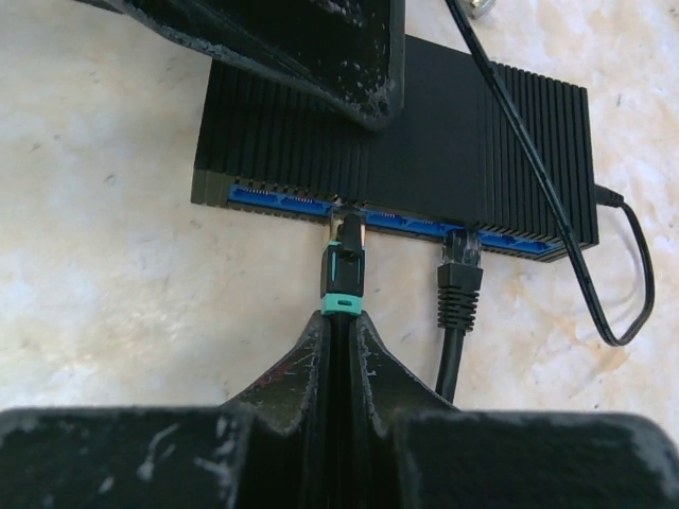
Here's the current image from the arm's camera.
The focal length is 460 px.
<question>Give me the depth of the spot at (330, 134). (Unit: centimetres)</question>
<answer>About 14.3 centimetres.</answer>
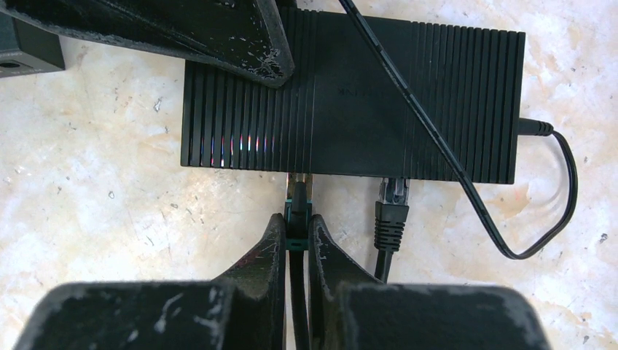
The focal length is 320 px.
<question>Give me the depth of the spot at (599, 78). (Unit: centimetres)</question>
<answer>About 16.6 centimetres.</answer>
